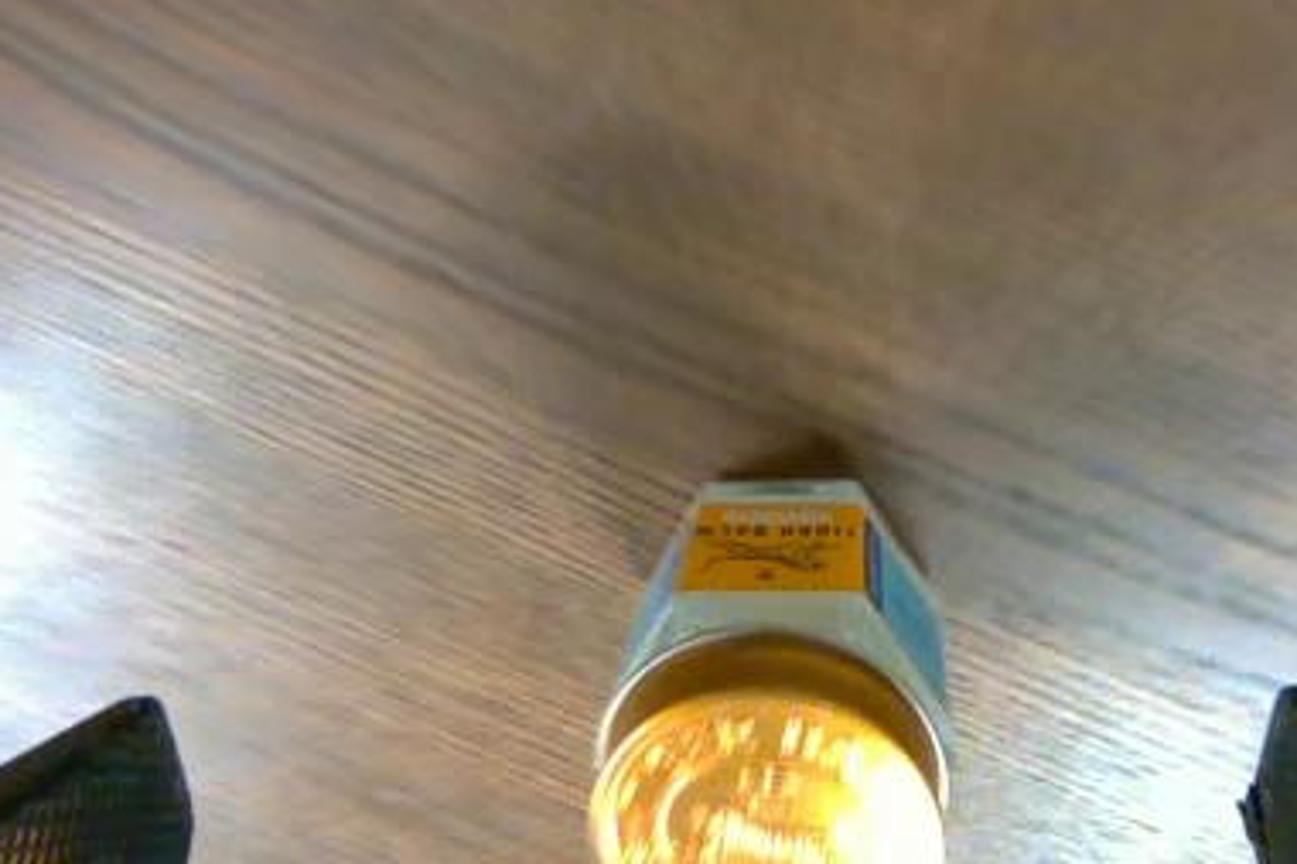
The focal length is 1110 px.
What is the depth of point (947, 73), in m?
0.141
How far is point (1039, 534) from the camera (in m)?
0.161
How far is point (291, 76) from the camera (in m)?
0.151
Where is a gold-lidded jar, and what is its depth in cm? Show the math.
Location: (769, 800)
Edge pixels: (609, 708), (950, 736)
Apparent size = sqrt((950 - 609)^2 + (736 - 708)^2) = 342 px
True size ≈ 3.9 cm
Distance = focal length * true size / apparent size = 1110 * 3.9 / 342 = 12.7 cm
